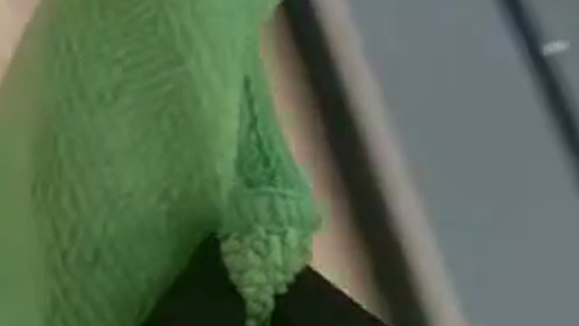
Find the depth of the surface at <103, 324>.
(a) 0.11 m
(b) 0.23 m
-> (a) 0.11 m
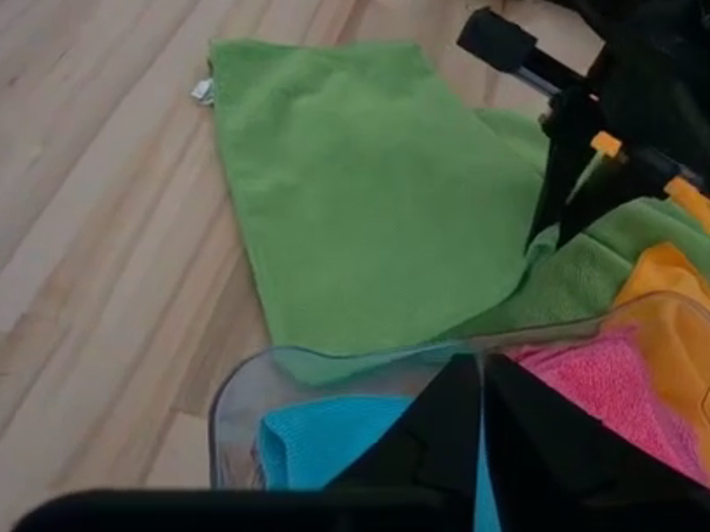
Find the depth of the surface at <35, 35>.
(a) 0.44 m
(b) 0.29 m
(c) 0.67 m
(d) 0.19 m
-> (a) 0.44 m
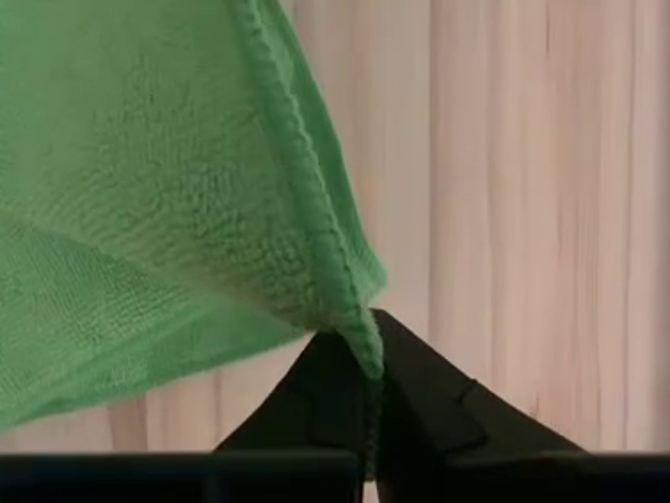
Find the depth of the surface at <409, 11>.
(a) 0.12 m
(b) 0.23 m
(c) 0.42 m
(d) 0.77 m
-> (b) 0.23 m
